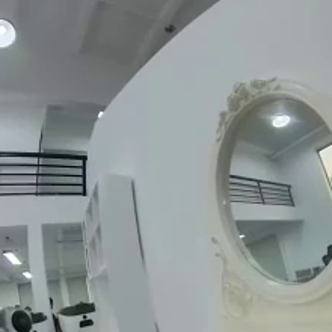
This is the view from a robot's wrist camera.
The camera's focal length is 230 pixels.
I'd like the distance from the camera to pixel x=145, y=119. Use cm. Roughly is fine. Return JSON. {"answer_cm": 168}
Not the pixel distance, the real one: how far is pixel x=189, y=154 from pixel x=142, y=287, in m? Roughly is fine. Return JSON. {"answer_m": 0.91}
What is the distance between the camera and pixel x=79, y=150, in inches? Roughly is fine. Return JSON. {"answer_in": 193}
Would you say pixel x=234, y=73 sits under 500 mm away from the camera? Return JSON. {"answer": false}
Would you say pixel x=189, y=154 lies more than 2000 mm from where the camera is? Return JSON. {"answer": false}
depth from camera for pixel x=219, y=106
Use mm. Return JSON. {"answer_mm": 928}
